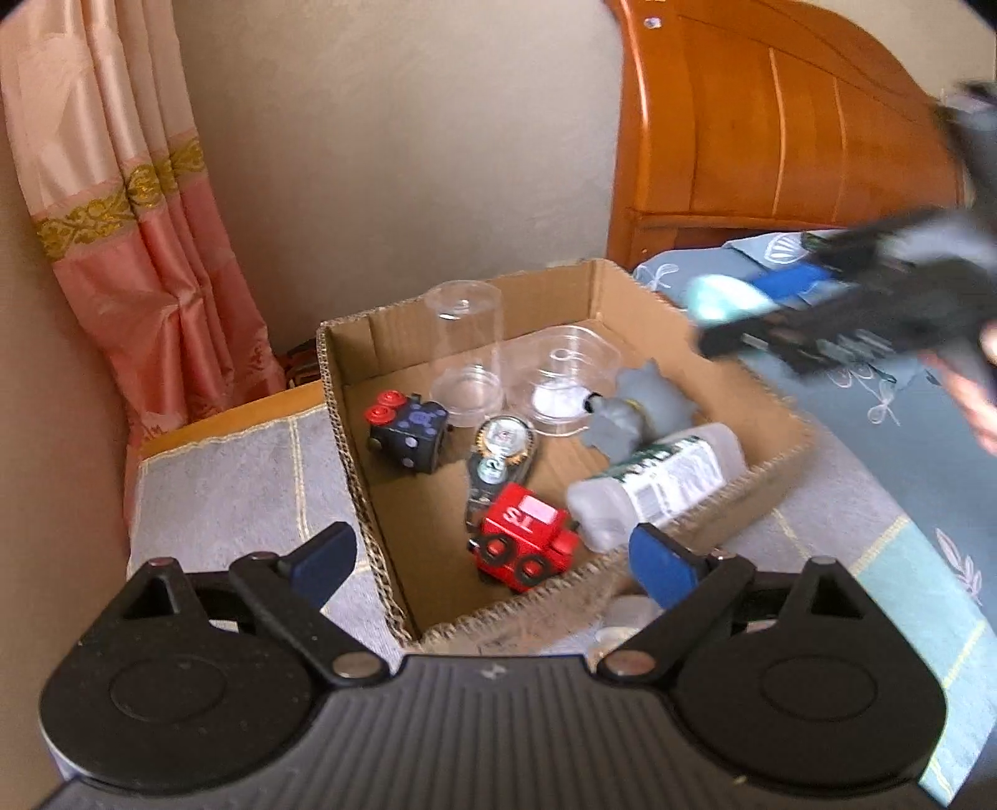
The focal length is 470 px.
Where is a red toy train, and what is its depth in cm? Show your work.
Location: (528, 541)
Opposite edges: (503, 582), (548, 505)
Size in pixels = √((548 − 503)² + (582 − 505)²) = 89 px
Actual size ≈ 4.7 cm
Depth = focal length × actual size / size in pixels = 470 × 4.7 / 89 = 24.8 cm
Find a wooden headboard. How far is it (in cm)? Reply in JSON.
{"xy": [763, 113], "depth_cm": 65.8}
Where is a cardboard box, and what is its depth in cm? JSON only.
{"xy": [437, 605], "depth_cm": 23.3}
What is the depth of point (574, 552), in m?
0.24
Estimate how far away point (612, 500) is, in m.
0.21
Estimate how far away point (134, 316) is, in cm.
44.4
